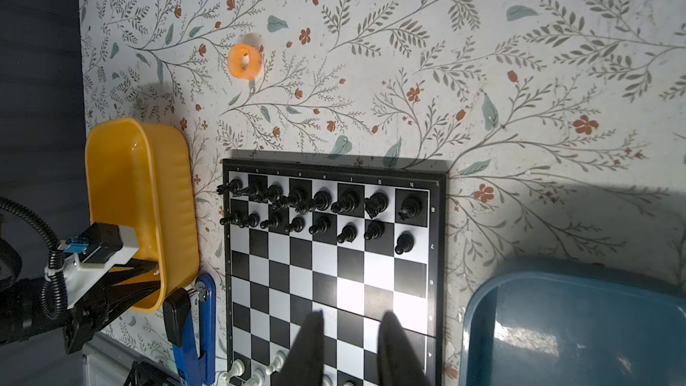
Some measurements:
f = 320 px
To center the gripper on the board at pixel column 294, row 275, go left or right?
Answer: My answer: left.
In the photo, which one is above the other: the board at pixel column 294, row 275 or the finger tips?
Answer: The board at pixel column 294, row 275 appears above the finger tips in the photo.
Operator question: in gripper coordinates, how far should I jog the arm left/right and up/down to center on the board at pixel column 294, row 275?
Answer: The gripper should go 6.4 centimeters left and 19.5 centimeters down.
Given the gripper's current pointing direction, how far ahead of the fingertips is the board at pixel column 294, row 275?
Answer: 20.1 centimeters from the fingertips.
